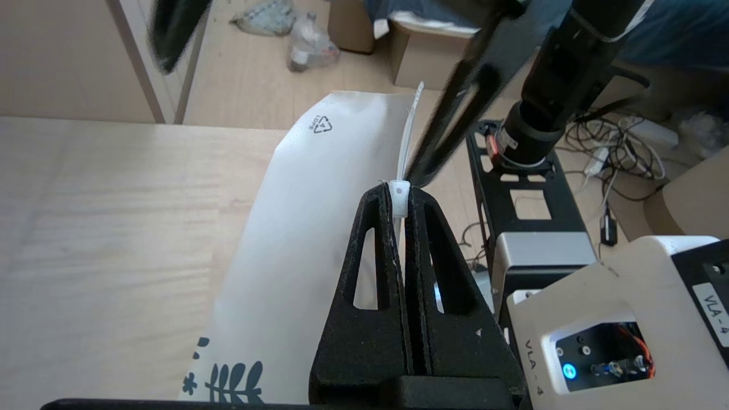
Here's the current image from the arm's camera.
[request] If I'm looking through this camera, how far away is the spot at (x=695, y=314) in meters? Answer in a sentence.
[reply] Seen from the camera, the spot at (x=695, y=314) lies at a depth of 0.25 metres.
[request] Estimate the depth separation of the spot at (x=680, y=107) relative to the spot at (x=459, y=42). Measure in meters. Answer in a sentence.
[reply] The spot at (x=680, y=107) sits deeper in the scene than the spot at (x=459, y=42), by 0.32 metres.
[request] From the camera's point of view, how much farther is the spot at (x=610, y=168) than the spot at (x=514, y=214) in meters? Answer in a sentence.
[reply] The extra depth of the spot at (x=610, y=168) over the spot at (x=514, y=214) is 0.99 metres.
[request] What distance is the spot at (x=599, y=230) from the camera at in meters? Answer in a sentence.
[reply] The camera sees the spot at (x=599, y=230) at a depth of 1.38 metres.
[request] distance from camera to the spot at (x=240, y=61) in meters? Answer in a sentence.
[reply] The range from the camera to the spot at (x=240, y=61) is 1.49 metres.
[request] How far apart, point to point, are the spot at (x=680, y=107) and the spot at (x=240, y=61) in meters? Answer in a sentence.
[reply] The straight-line distance between the spot at (x=680, y=107) and the spot at (x=240, y=61) is 2.00 metres.
